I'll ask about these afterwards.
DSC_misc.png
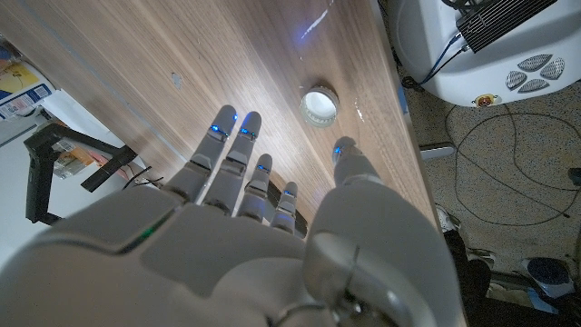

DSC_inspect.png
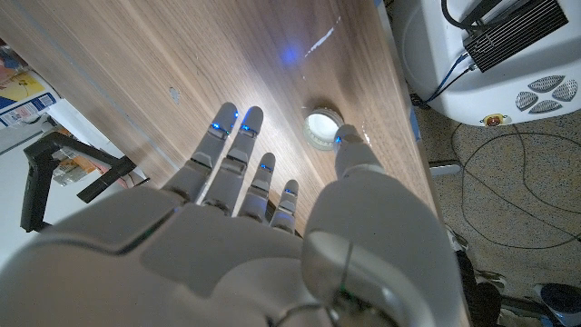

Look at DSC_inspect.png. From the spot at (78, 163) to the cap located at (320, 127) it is 171.8 cm.
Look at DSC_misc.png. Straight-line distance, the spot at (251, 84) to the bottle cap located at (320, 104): 9.1 cm.
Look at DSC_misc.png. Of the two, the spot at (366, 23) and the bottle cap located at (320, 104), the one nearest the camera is the spot at (366, 23).
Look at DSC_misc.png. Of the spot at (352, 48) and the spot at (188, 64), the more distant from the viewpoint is the spot at (188, 64).
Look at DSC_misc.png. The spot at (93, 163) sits 125.6 cm from the camera.
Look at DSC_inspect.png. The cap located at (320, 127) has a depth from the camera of 18.4 cm.
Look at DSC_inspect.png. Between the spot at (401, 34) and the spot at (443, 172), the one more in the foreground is the spot at (401, 34).
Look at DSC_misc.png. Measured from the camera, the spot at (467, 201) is 123.4 cm away.
